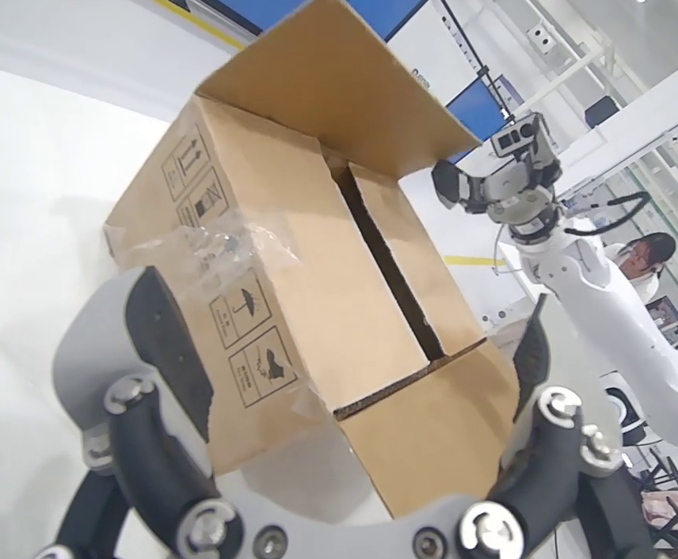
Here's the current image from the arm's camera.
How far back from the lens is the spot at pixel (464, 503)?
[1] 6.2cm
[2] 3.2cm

1

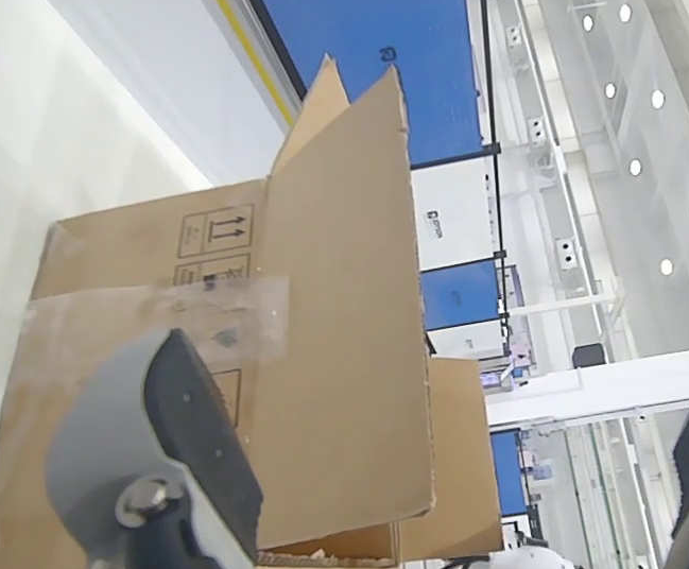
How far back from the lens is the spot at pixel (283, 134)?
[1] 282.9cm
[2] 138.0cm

1

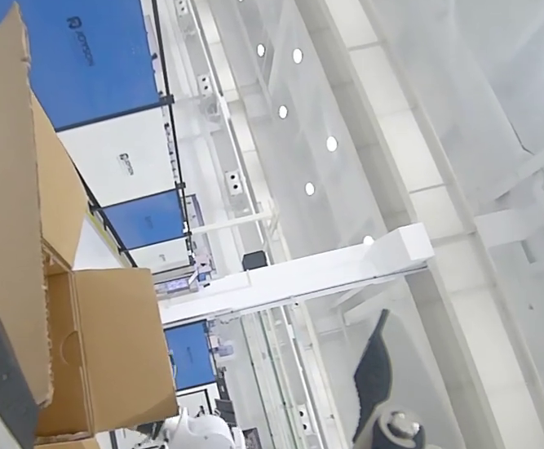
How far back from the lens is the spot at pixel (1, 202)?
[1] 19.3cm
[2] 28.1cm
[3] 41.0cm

1

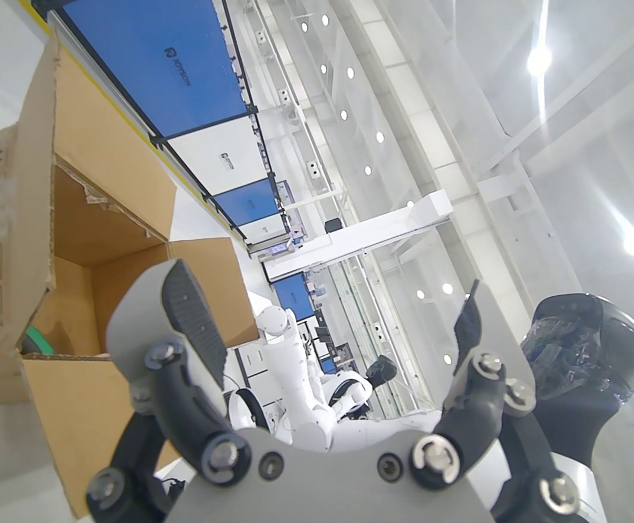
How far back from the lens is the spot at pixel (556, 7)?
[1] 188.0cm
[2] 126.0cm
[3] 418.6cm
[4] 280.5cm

4

